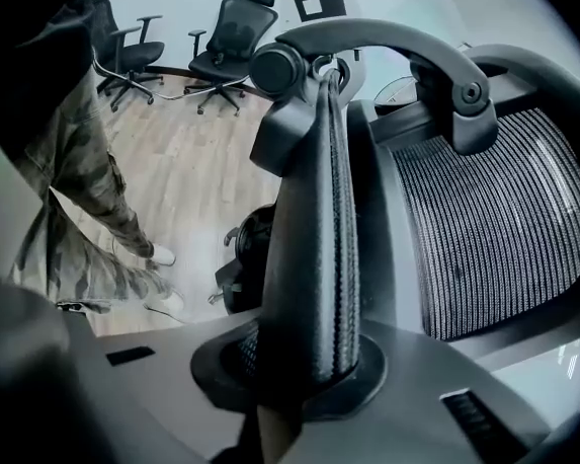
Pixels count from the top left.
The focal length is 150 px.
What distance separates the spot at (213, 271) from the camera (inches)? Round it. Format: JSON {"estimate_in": 35}
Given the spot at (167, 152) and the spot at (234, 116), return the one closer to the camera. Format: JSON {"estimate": "spot at (167, 152)"}
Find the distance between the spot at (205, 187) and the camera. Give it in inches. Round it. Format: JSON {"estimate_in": 39}
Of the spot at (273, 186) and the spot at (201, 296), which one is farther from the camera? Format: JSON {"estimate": "spot at (273, 186)"}
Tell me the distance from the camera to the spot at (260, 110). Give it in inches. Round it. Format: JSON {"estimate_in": 58}
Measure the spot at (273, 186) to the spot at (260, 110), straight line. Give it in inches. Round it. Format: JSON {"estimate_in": 42}
